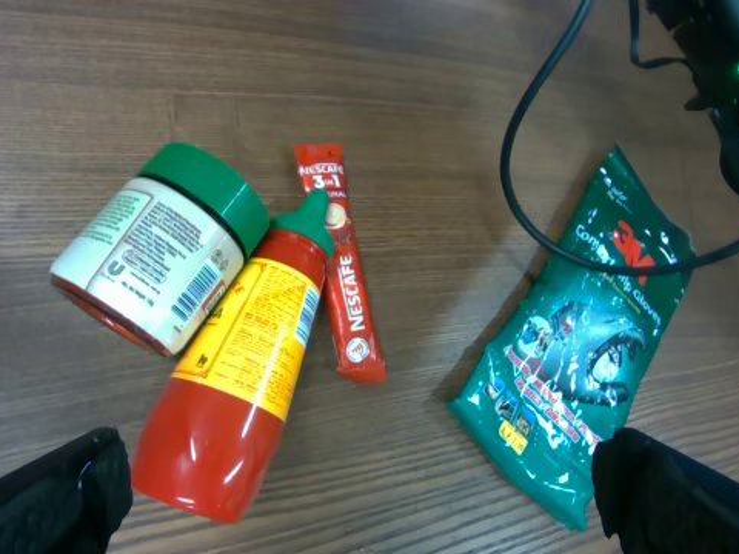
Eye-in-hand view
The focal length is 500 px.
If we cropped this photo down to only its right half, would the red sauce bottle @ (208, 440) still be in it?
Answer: no
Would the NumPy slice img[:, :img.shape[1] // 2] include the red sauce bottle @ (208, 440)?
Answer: yes
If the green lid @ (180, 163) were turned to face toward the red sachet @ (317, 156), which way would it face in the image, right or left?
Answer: right
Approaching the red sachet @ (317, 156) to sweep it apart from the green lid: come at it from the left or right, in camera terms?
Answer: left
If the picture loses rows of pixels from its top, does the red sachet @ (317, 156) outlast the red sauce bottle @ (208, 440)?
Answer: no
